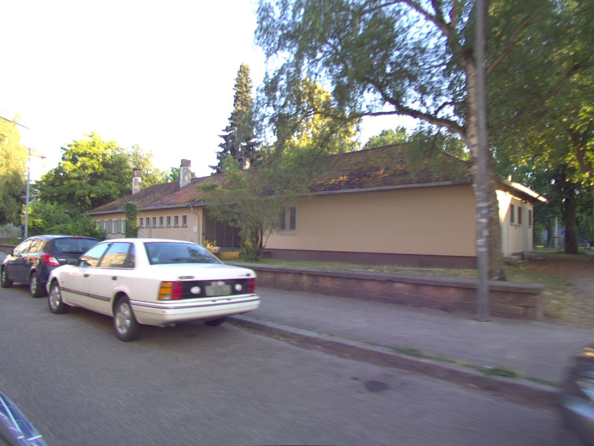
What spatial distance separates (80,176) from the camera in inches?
1657

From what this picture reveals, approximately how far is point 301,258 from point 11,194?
37.6m

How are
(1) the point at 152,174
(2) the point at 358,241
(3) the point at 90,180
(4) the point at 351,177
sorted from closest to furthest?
1. (2) the point at 358,241
2. (4) the point at 351,177
3. (3) the point at 90,180
4. (1) the point at 152,174

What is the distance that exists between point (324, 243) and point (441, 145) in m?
8.28

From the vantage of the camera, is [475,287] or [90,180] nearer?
[475,287]

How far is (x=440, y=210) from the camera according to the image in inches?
568

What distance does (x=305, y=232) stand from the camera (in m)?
18.9

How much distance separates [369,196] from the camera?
54.2 feet

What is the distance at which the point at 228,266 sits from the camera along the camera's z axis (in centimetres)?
557

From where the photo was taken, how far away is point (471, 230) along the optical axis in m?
13.7

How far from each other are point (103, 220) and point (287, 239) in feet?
78.7

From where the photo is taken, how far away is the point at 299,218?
22.8 m

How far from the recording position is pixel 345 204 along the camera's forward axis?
17.3 metres

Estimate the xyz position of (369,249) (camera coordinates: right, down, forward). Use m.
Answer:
(3.23, 1.16, 16.43)

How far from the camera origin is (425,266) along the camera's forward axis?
48.5 feet

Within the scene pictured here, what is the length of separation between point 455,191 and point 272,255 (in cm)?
1016

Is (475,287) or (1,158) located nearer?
(475,287)

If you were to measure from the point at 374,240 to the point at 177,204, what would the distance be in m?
15.6

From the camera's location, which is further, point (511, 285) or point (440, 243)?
point (440, 243)

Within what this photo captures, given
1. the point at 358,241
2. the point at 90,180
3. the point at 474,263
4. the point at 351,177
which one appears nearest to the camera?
the point at 474,263

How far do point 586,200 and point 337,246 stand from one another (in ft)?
55.9

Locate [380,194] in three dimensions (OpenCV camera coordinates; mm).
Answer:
(3663, -1207, 16158)

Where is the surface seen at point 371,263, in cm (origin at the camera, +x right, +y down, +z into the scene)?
(328, 173, 1624)
